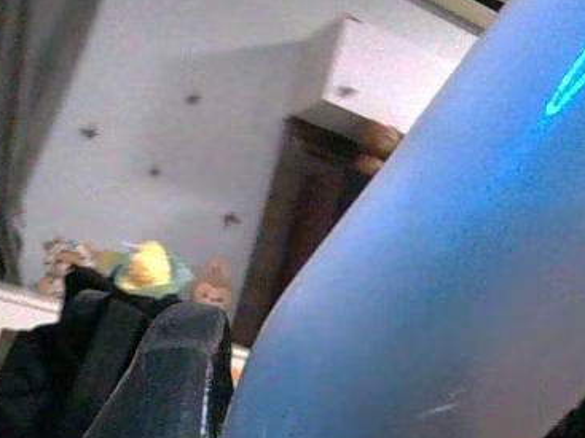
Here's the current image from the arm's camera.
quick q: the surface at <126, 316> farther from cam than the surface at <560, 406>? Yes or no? yes
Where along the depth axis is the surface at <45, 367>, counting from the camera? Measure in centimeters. 78.5 cm
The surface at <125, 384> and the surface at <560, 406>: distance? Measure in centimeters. 4.4 cm
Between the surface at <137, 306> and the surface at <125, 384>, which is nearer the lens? the surface at <125, 384>
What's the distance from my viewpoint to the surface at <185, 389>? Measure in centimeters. 6.6 cm
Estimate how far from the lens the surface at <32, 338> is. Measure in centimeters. 79.8 cm
